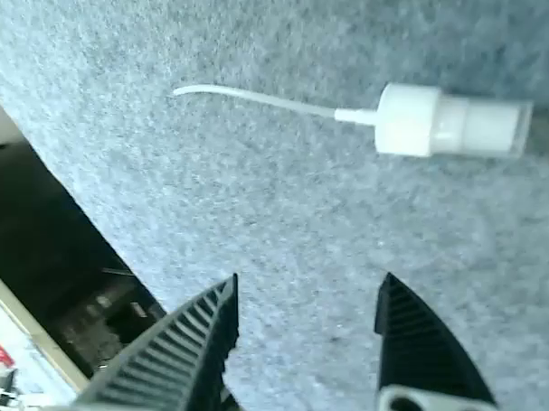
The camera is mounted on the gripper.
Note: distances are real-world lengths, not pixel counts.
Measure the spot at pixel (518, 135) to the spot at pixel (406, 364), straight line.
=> 8.2 cm
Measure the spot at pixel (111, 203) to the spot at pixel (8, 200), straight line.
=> 83.5 cm
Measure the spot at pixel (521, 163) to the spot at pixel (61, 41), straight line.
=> 26.9 cm
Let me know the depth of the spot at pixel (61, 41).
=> 26.4 cm
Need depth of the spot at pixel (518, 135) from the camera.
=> 12.4 cm
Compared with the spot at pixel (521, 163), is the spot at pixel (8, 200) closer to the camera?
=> No
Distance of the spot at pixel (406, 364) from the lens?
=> 8.4 cm
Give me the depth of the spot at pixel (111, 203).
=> 34.7 cm
